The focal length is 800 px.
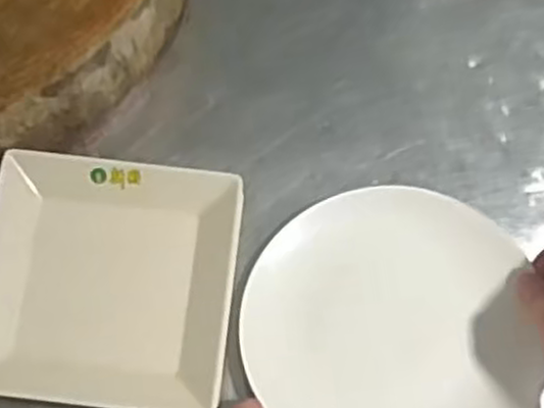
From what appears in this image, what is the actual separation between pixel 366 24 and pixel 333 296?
0.845ft

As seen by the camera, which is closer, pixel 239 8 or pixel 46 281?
pixel 46 281

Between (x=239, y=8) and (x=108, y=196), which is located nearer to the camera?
(x=108, y=196)

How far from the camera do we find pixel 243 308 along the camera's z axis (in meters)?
0.62

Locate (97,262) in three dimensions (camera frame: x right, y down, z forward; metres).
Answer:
(-0.135, 0.045, 0.610)

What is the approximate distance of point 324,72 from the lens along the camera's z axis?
72.1cm

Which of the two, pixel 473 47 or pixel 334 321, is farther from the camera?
pixel 473 47

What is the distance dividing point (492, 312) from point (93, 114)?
349mm

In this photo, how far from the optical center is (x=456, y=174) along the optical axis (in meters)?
0.69

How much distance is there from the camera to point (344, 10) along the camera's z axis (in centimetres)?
73.6

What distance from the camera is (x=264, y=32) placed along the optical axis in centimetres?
73.1

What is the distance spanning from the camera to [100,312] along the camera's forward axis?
60.5cm

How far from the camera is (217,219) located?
61.1cm

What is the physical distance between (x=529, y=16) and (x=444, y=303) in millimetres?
287

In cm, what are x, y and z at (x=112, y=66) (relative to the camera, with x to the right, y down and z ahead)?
(-12.3, -10.5, 61.5)

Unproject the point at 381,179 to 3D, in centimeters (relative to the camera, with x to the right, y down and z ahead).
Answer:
(9.1, -2.0, 67.8)

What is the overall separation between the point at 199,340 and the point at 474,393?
0.675ft

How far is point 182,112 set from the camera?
27.69 inches

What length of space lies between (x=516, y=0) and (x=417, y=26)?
0.09 meters

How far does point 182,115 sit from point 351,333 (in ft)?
0.79

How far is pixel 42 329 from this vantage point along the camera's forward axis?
59.1 cm
